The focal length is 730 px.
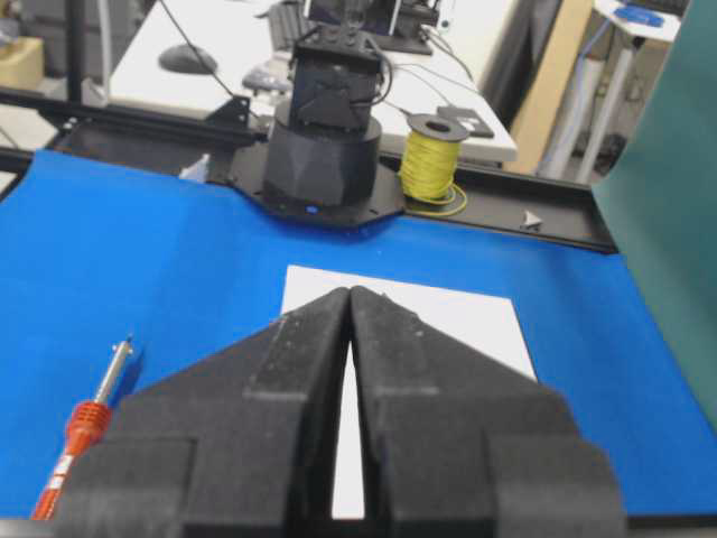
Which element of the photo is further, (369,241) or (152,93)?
(152,93)

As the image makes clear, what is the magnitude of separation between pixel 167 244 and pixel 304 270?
0.111 metres

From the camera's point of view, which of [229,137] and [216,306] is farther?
[229,137]

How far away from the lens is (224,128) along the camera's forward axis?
80.0 cm

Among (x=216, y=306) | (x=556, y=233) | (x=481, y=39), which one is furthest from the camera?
(x=481, y=39)

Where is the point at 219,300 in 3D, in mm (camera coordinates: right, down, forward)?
(-97, 15, 523)

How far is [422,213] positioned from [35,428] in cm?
40.9

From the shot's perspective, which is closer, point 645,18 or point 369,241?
point 369,241

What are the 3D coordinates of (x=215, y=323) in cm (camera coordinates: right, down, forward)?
(-9.5, 3.0, 49.9)

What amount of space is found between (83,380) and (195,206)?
0.241 m

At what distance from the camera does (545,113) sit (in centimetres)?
219.9

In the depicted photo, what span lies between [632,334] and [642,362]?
1.37 inches

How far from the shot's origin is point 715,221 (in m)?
0.534

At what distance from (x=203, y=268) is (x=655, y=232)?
38.3 cm

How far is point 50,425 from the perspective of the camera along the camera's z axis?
1.322 feet

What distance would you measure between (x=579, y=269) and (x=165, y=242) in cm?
36.7

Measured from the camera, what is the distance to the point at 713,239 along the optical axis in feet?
1.757

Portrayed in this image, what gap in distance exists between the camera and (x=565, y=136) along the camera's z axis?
2.257 metres

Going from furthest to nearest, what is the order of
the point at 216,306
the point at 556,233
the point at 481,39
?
the point at 481,39 → the point at 556,233 → the point at 216,306

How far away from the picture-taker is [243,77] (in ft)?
3.312

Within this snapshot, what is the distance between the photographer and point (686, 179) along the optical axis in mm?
579

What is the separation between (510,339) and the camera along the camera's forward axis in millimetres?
550

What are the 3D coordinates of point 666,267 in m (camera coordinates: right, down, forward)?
(0.259, -0.010, 0.605)
